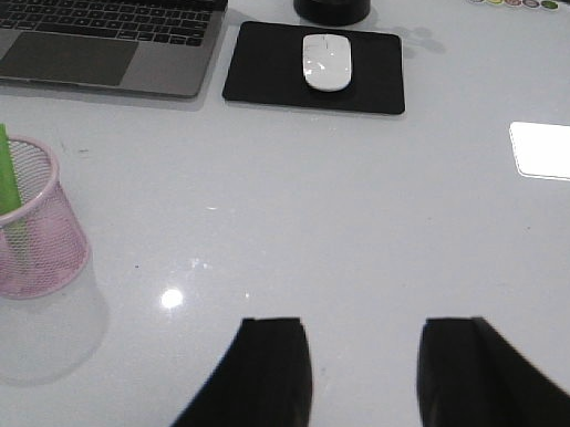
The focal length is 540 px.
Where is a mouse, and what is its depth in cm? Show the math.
Pixel: (325, 51)
Edge pixels: (302, 62), (351, 62)
Span in pixels = 351 − 302 = 49 px
Real span ≈ 5.7 cm
Depth = focal length × real span / span in pixels = 540 × 5.7 / 49 = 62.8 cm
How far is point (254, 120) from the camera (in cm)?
59.8
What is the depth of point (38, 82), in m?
0.595
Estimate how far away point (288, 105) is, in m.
0.617
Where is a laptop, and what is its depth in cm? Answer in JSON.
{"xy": [124, 25], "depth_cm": 67.1}
